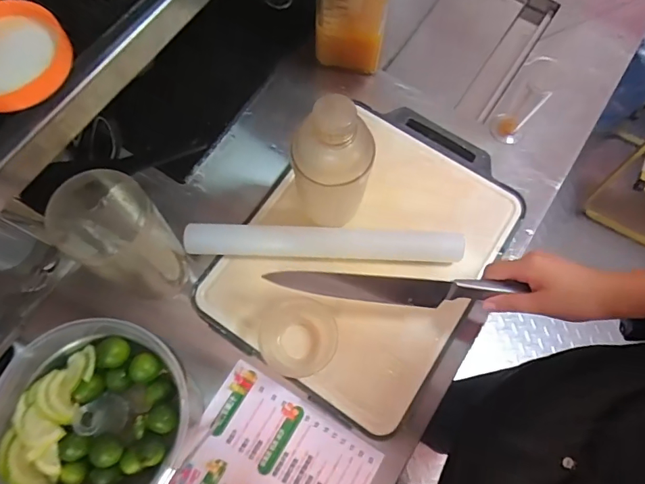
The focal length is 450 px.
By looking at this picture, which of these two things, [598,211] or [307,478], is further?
[598,211]

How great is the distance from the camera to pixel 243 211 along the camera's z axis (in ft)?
2.718

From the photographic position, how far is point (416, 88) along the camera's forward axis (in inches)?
27.27

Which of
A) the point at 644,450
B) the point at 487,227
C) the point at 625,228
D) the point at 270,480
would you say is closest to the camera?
the point at 644,450

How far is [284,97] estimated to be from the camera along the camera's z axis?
714mm

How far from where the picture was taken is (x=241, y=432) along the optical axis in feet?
1.740

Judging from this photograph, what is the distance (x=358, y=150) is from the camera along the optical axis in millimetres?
442

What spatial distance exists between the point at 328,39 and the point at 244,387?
1.619ft

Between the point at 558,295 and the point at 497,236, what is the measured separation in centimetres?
16.2

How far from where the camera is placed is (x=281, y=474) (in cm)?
51.6

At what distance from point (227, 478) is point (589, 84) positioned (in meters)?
0.761

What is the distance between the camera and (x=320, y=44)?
65.7cm

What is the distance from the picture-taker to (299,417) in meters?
0.535

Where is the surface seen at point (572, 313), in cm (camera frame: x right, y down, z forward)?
(24.7, 7.1, 44.0)

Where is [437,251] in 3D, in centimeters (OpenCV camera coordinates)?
(14.4, 1.1, 55.8)

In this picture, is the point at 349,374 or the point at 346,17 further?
the point at 346,17

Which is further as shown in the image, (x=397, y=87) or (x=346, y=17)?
(x=397, y=87)

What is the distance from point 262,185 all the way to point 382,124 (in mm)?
270

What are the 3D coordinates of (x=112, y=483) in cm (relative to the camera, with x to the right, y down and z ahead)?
(-17.9, 20.6, 38.0)

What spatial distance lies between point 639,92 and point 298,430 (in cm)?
141.3

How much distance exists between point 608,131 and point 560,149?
110.3cm

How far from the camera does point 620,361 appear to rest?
439mm

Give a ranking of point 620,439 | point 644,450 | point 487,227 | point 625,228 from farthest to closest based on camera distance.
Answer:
point 625,228
point 487,227
point 620,439
point 644,450
